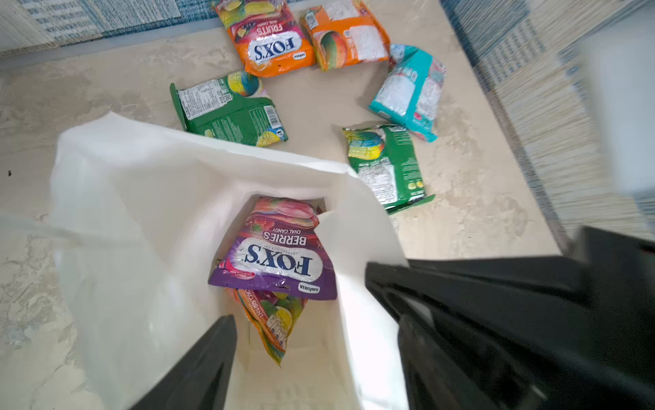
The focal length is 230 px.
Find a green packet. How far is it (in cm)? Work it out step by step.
Position in the image: (226, 108)
Edges: (180, 121), (274, 105)
Size in pixels = √((274 − 180)² + (121 − 105)²) = 95 px
Actual size ≈ 14.4 cm
Depth = focal length × actual size / size in pixels = 230 × 14.4 / 95 = 34.9 cm
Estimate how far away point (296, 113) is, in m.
0.41
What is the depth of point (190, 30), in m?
0.41
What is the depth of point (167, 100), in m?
0.38
